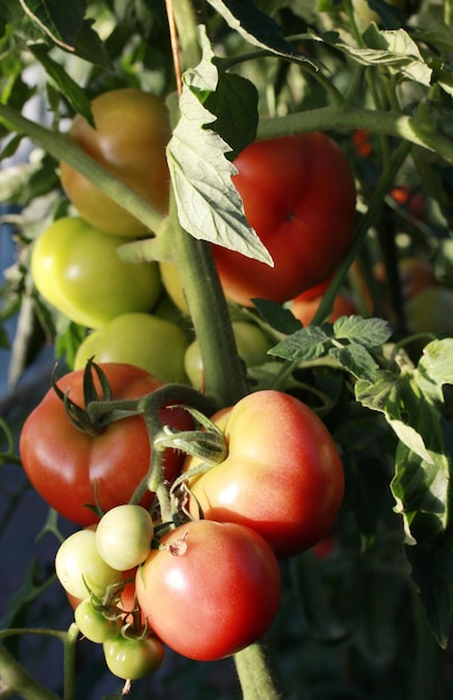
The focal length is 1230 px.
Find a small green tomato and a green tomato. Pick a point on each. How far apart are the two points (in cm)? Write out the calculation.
Small green tomato: pixel (124, 536), depth ≈ 47.3 cm
Green tomato: pixel (91, 274), depth ≈ 66.4 cm
Difference across the image ≈ 11.7 cm
Depth difference = 66.4 - 47.3 = 19.1 cm
Straight-line distance = √(difference across the image² + depth difference²) = √(11.7² + 19.1²) = 22.4 cm
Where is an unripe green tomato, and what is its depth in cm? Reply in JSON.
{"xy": [122, 157], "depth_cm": 62.4}
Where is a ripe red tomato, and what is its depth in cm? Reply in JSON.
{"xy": [93, 456], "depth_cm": 53.0}
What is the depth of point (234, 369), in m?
0.552
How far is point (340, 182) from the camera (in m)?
0.633
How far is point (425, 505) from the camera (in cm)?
51.1
